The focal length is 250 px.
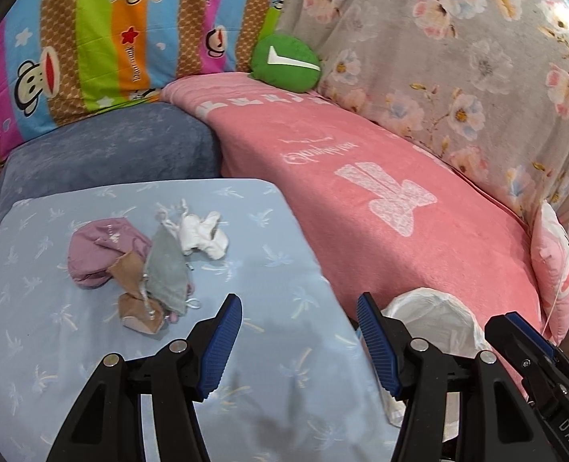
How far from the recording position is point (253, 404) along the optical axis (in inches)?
8.58

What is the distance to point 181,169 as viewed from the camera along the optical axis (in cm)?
66.6

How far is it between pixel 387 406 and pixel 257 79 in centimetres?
127.2

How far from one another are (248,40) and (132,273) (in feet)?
3.734

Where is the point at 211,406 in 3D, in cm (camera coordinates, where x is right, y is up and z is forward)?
(-8.1, -18.6, 20.6)

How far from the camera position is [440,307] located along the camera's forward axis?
356 mm

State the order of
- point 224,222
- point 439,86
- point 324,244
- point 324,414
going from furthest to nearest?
point 439,86
point 324,244
point 224,222
point 324,414

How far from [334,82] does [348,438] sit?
1247mm

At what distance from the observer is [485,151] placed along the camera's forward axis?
66.4 centimetres

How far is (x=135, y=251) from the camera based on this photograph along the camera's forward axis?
0.862 feet

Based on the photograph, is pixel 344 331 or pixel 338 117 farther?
pixel 338 117

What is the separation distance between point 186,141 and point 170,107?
0.262 m

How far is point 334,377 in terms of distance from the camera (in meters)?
0.258

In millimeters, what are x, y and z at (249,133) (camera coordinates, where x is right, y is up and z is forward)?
(-91, 249, 592)

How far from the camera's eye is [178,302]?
27.1 centimetres

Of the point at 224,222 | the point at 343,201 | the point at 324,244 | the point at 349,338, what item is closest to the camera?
the point at 349,338

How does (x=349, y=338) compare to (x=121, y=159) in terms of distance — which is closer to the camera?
(x=349, y=338)

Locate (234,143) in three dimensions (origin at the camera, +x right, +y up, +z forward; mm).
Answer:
(-135, 232, 621)

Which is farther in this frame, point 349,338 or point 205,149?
point 205,149

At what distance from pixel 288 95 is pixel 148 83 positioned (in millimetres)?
581

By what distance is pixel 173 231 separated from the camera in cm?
34.7

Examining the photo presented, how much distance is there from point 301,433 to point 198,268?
25.3 centimetres

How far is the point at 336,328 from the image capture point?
311 millimetres
